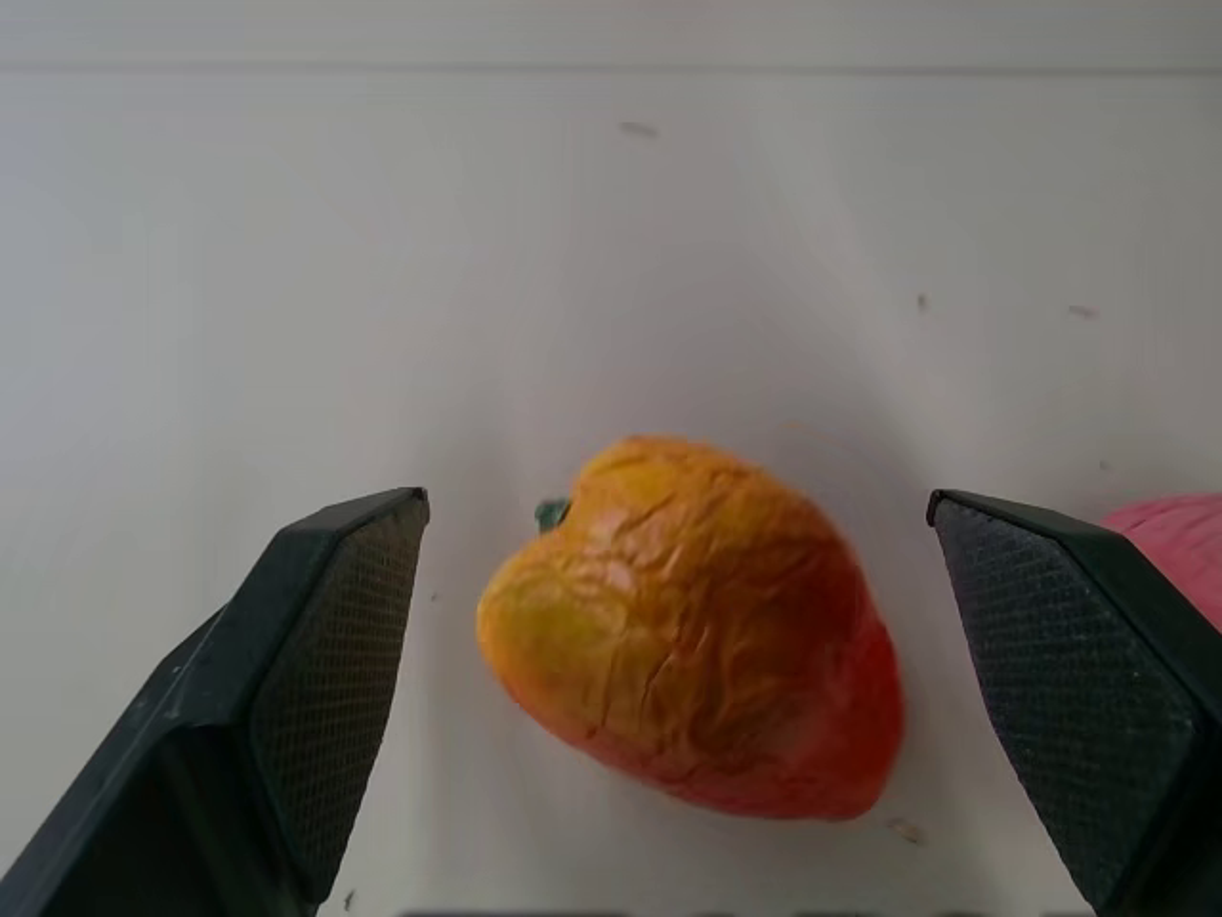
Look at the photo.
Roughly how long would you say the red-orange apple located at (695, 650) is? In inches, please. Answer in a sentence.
I'd guess 2.5 inches.
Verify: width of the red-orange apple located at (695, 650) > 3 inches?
No
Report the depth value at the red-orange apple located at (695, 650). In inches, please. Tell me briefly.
3.8 inches from the camera.
